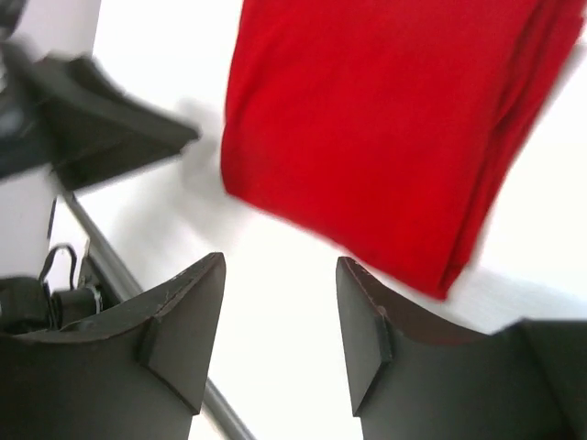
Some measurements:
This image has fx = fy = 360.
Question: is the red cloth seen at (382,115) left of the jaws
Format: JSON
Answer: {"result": false}

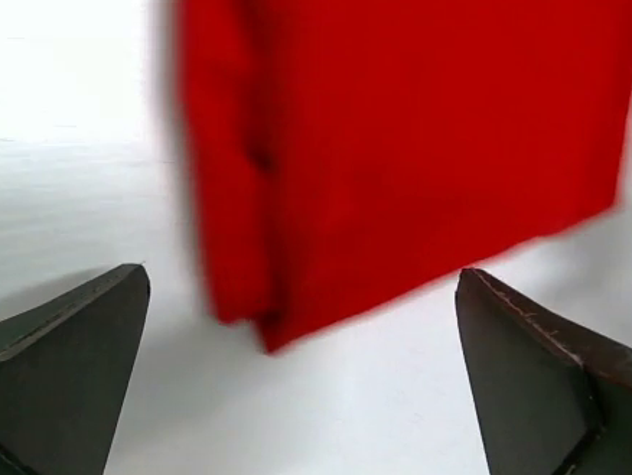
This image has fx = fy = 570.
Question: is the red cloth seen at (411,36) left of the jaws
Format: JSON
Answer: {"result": false}

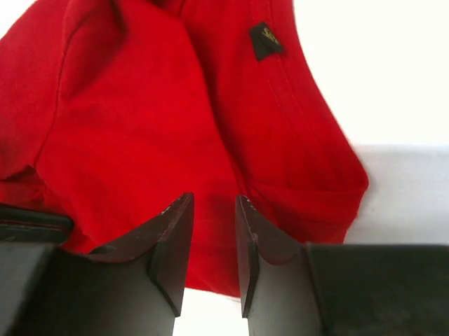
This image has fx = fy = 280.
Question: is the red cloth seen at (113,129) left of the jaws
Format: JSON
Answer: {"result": true}

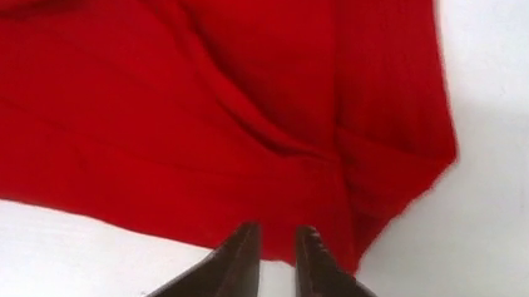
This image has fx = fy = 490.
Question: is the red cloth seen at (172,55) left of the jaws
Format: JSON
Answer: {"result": true}

